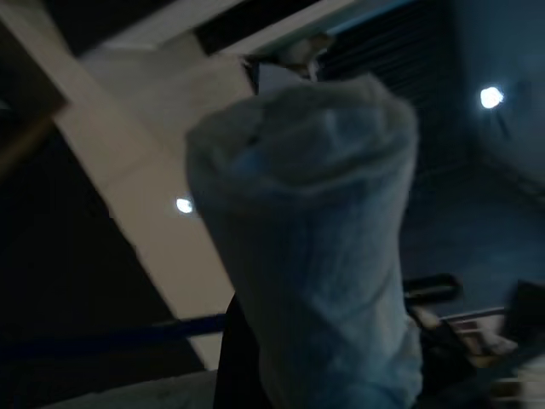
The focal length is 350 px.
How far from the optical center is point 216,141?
2.59 inches

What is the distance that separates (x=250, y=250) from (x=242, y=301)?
0.59 inches

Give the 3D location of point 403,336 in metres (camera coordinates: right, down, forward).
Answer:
(0.027, 0.027, 0.071)

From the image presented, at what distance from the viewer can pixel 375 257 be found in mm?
65

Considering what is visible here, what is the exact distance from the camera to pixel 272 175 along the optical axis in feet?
0.199

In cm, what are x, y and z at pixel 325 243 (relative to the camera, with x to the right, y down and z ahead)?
(0.9, 0.7, 6.1)

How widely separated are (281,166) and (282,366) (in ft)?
0.142

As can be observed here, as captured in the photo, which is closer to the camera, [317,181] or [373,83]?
[317,181]

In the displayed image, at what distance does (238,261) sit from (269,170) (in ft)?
0.063

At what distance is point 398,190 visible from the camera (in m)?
0.063

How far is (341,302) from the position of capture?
0.065 meters

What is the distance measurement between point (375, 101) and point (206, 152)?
0.032 m

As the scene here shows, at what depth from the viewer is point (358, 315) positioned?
0.067 metres

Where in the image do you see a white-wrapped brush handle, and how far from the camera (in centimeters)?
[315, 238], 6.0 centimeters

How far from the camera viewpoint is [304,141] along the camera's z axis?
60mm

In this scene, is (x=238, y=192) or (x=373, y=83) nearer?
(x=238, y=192)

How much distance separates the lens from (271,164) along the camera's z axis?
61 mm

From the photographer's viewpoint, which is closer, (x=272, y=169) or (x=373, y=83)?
(x=272, y=169)
